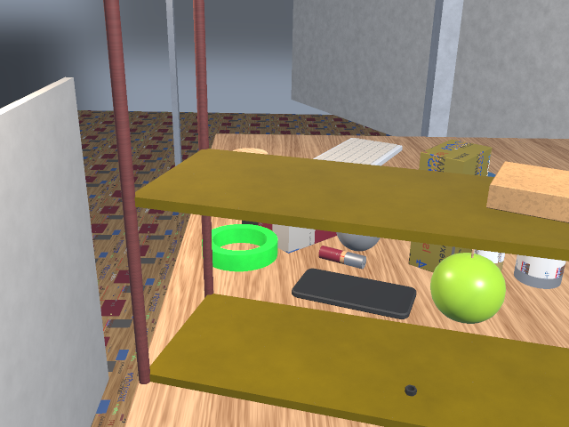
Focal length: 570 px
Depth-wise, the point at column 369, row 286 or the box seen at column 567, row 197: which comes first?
box seen at column 567, row 197
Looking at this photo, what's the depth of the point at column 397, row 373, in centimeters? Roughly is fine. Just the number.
56
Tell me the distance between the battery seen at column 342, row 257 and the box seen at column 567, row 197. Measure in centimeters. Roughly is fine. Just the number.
38
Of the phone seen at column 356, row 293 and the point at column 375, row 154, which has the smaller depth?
phone seen at column 356, row 293
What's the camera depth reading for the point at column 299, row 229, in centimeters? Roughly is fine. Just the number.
82
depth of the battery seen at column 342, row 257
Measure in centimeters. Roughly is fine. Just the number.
78
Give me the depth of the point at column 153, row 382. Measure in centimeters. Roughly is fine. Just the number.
56
